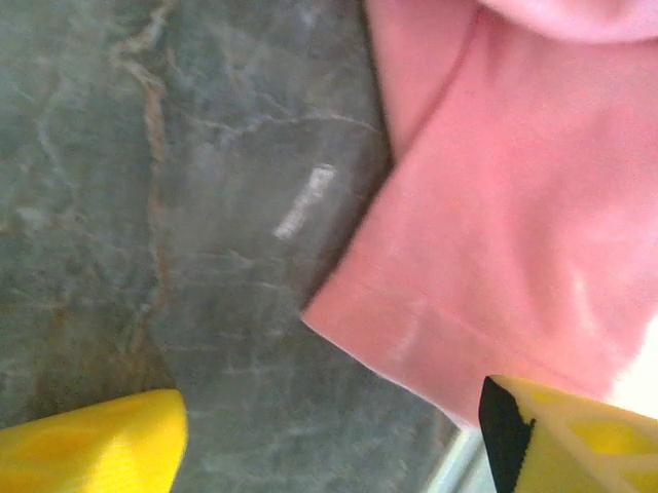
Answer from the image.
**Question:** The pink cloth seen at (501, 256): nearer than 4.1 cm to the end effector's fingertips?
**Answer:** Nope.

